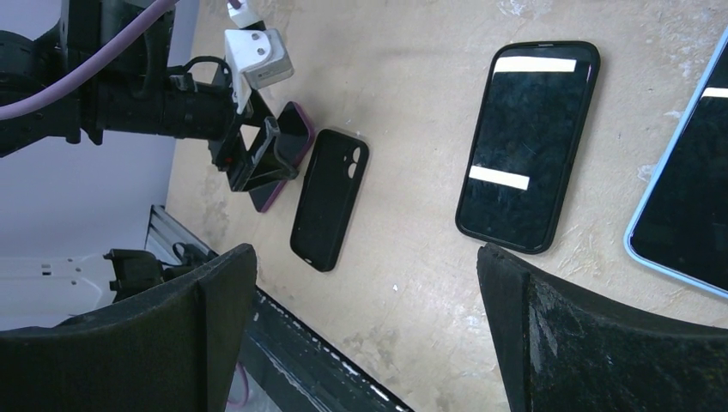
- Need the left-right offset of the blue-edged phone at 676,236 wrt the fingertips.
A: 17.7 cm left
B: 17.7 cm right
- B: 17.7 cm right
- which way to nudge the arm for the thin black case at 340,154, left or right
A: right
B: left
- B: left
- If the gripper moves 7.4 cm in the direction it points, is it still short of the blue-edged phone at 676,236, or not?
A: No
B: Yes
- A: No
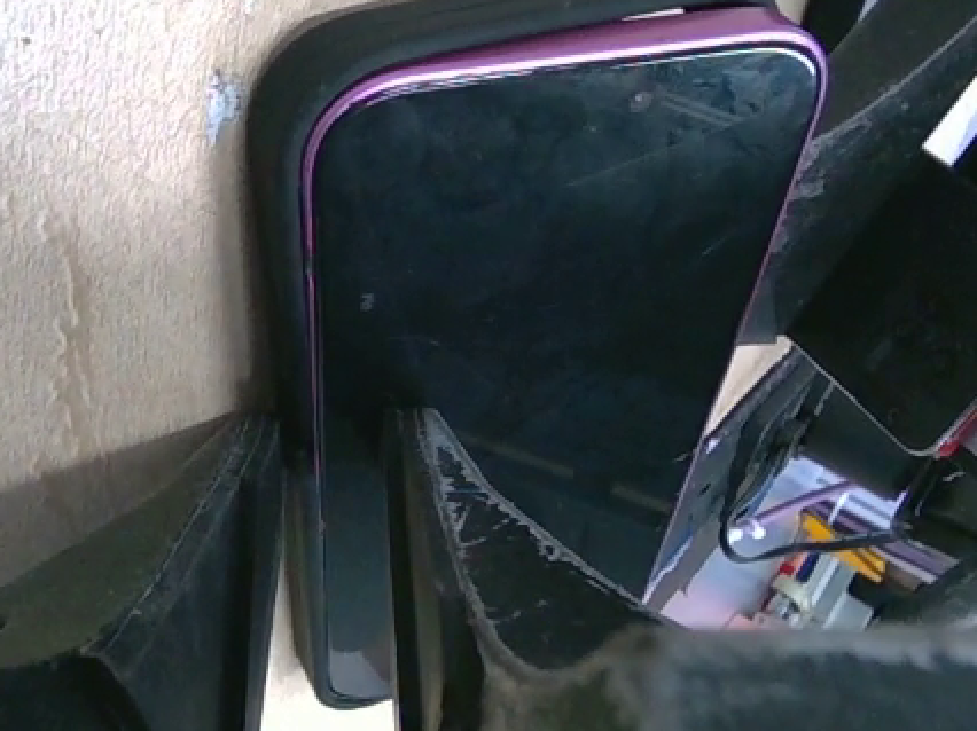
- Need the left-right offset of the purple-edged phone at 551,175 wrt the fingertips.
A: 3.0 cm right
B: 3.0 cm left
- A: 3.0 cm right
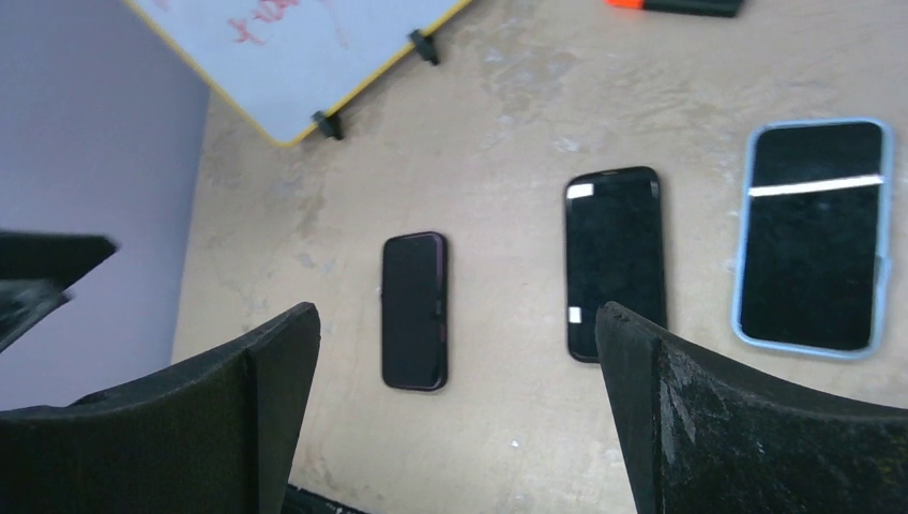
- Need the left-right offset of the dark-cased phone at 414,254 wrt the fingertips.
A: 4.6 cm left
B: 4.6 cm right
- A: 4.6 cm left
